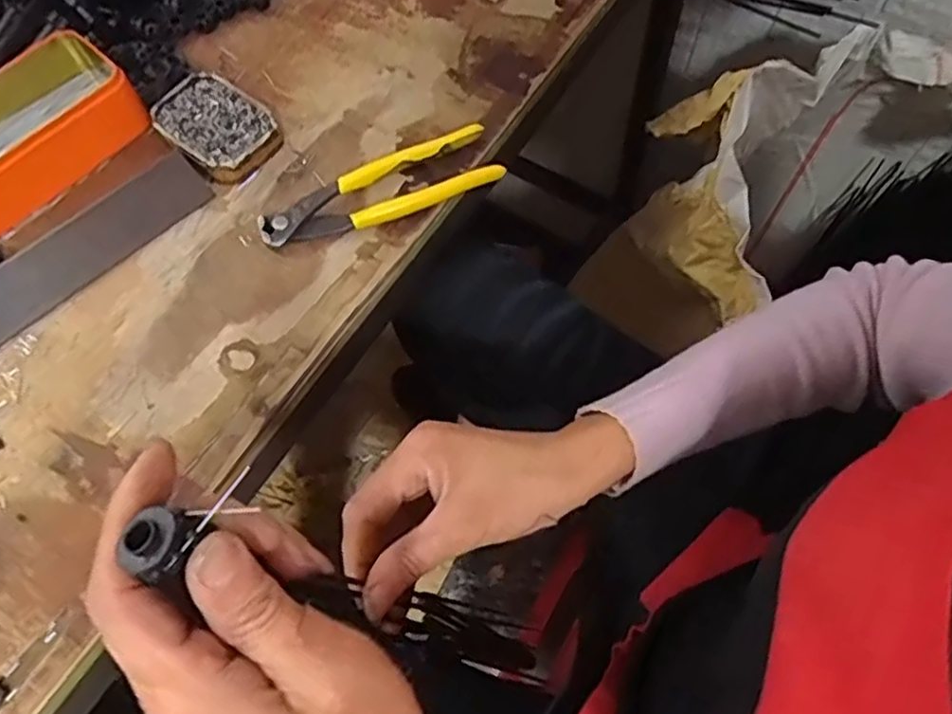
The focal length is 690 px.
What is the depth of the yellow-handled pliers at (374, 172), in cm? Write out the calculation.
Edge pixels: (261, 236), (481, 124)
Physical span across the view ≈ 16.9 cm
Apparent span = √((481 - 261)² + (236 - 124)²) = 247 px
Depth = focal length · physical span / apparent span = 690 · 16.9 / 247 = 47.2 cm
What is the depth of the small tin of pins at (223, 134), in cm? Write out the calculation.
Edge pixels: (174, 86), (264, 163)
Physical span across the view ≈ 8.5 cm
Apparent span = √((264 - 174)² + (163 - 86)²) = 118 px
Depth = focal length · physical span / apparent span = 690 · 8.5 / 118 = 49.7 cm
